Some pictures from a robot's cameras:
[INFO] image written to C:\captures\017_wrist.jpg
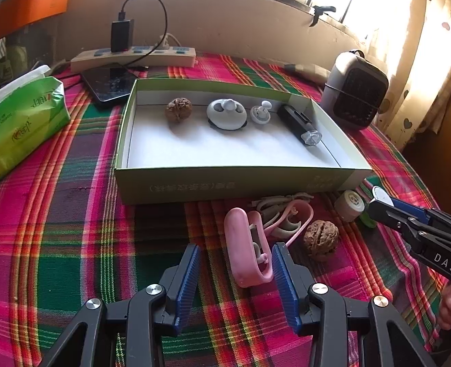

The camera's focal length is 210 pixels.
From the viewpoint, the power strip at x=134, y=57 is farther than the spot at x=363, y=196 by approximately 10 cm.
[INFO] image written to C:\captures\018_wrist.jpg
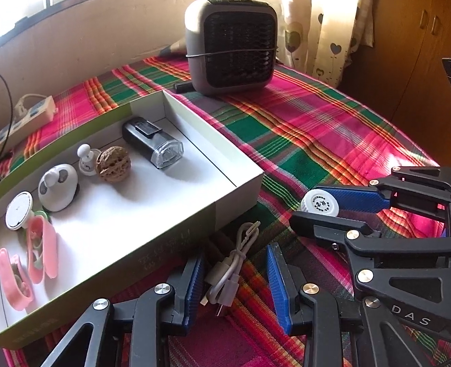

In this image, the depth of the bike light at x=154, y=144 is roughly 16 cm.
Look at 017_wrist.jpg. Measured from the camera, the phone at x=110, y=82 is 24 cm away.
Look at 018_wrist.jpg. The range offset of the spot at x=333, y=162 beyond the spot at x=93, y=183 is 3 cm.
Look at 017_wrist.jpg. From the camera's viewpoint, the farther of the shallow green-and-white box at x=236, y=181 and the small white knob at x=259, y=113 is the small white knob.
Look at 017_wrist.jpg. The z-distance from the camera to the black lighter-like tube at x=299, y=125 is 24 cm.
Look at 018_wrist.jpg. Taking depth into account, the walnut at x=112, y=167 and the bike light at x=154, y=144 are 4 cm apart.
